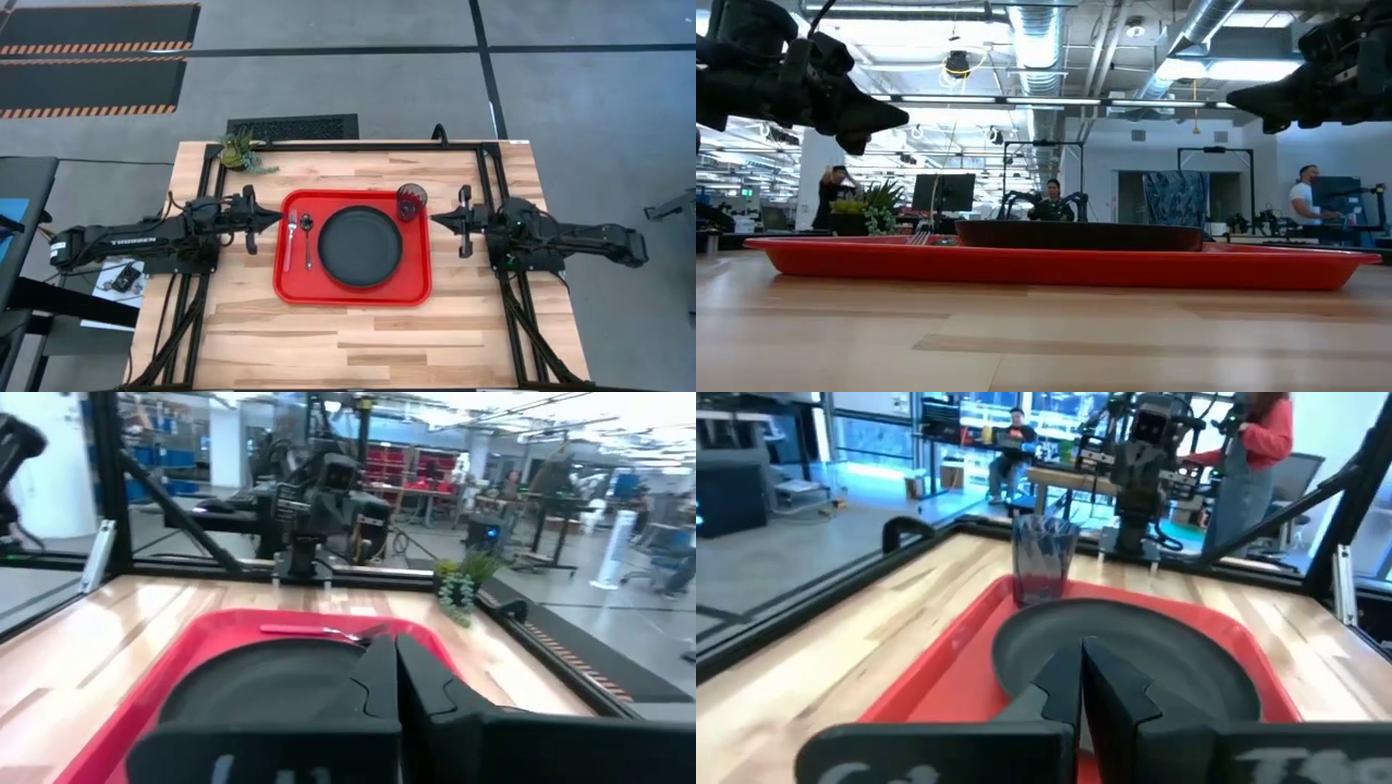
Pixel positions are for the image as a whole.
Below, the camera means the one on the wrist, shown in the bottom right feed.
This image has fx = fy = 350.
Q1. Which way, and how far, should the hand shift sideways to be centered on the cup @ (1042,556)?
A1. left: 0.018 m

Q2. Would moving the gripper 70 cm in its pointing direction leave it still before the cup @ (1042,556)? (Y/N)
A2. N

